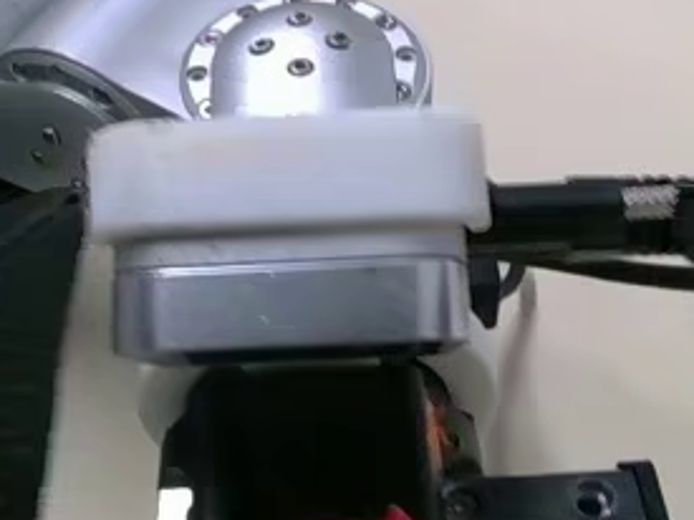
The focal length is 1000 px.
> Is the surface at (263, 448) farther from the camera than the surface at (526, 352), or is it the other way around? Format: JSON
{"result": "surface at (526, 352)"}
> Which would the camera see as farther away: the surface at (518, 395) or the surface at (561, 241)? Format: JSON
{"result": "surface at (518, 395)"}
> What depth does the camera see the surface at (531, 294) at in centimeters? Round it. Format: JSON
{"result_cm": 33}
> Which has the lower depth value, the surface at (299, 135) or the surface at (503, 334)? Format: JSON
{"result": "surface at (299, 135)"}
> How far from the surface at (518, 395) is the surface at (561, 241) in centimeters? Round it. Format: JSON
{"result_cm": 19}
